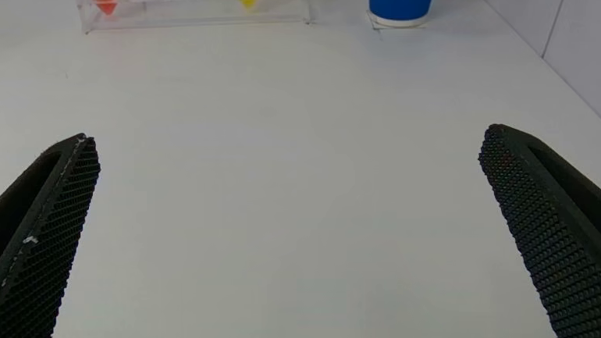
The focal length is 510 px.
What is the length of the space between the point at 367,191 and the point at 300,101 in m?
0.115

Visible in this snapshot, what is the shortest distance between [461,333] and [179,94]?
11.00 inches

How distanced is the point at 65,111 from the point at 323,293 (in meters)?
0.262

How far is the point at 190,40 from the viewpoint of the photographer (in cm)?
49.1

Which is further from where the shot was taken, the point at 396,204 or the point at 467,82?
the point at 467,82

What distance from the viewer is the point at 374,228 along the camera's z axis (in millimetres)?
299

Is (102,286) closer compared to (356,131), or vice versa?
(102,286)

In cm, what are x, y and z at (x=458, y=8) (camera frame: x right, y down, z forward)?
(16.5, -17.0, 55.5)

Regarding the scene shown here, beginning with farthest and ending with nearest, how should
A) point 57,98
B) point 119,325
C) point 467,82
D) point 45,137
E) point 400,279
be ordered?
point 467,82 → point 57,98 → point 45,137 → point 400,279 → point 119,325

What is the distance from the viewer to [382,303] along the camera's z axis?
0.850 ft

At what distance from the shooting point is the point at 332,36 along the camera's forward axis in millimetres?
501

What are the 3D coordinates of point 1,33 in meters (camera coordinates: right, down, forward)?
(-0.316, -0.142, 0.504)

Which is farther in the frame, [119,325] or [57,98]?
[57,98]

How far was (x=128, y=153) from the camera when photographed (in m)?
0.350

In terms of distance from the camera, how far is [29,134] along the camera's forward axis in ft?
1.198

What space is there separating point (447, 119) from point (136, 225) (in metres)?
0.238

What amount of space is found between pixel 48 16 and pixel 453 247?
19.38 inches

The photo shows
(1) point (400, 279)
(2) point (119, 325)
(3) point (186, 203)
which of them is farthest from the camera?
(3) point (186, 203)

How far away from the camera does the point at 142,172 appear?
0.333m

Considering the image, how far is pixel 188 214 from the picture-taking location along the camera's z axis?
304 mm

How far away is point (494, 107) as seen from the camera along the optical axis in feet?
1.324

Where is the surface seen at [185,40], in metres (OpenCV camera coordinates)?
(-0.114, -0.126, 0.491)

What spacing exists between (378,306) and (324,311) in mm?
27
